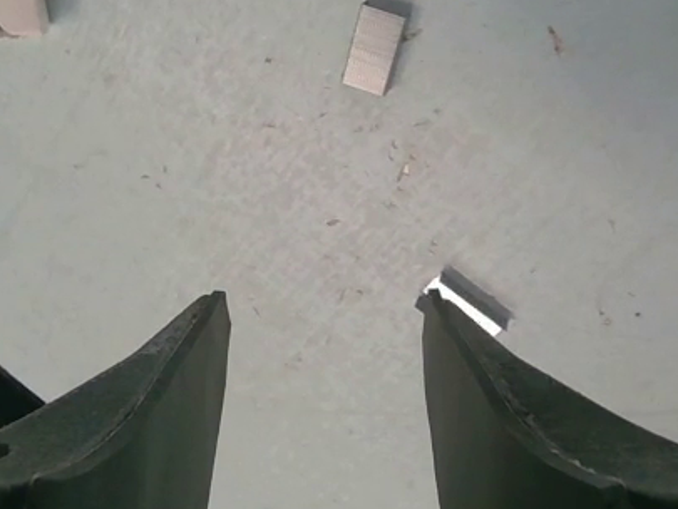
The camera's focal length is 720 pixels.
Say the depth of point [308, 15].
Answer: 19.8 centimeters
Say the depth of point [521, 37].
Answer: 18.5 centimeters
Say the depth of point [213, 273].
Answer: 24.9 centimeters
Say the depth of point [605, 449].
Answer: 7.5 centimeters
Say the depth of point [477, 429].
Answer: 10.0 centimeters
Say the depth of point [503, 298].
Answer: 22.1 centimeters
